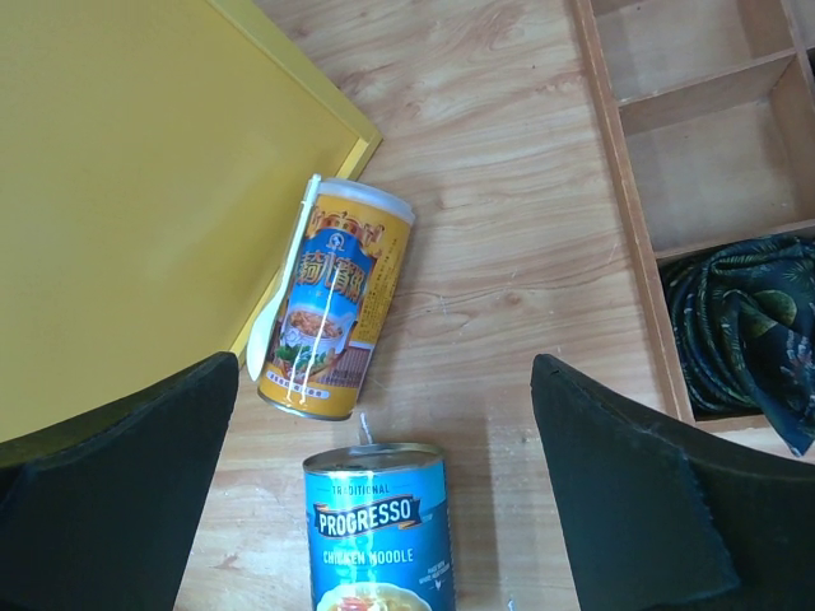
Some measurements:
1. gap between jaw tips and the brown compartmented tray at x=703, y=83, in metres? Round it.
About 0.23 m
2. From the wrist camera view, how far is the can at x=377, y=516 from the fingertips, in metres? Round it.
About 0.14 m
